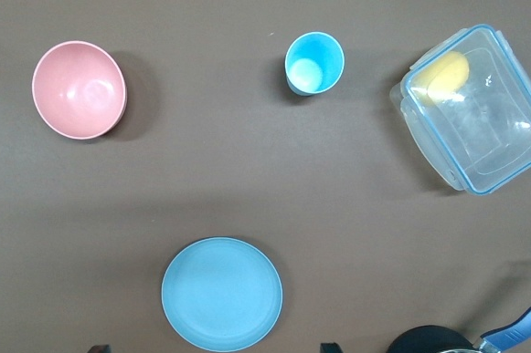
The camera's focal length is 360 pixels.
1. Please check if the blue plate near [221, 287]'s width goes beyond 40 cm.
No.
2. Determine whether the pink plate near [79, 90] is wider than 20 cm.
No.
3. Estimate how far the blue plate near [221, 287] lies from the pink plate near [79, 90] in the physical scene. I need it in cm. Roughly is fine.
Approximately 39 cm.
